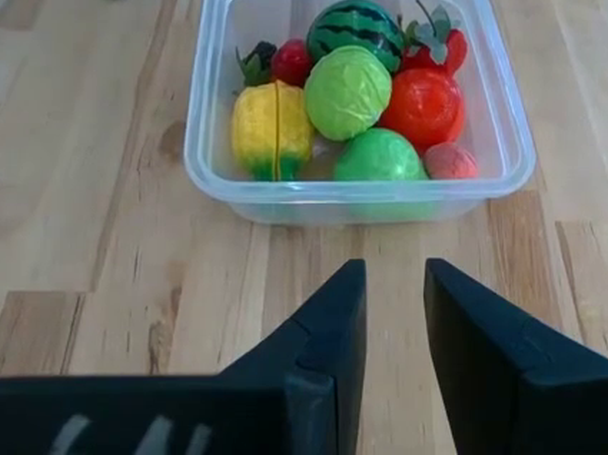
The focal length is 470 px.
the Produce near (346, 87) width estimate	4.8 centimeters
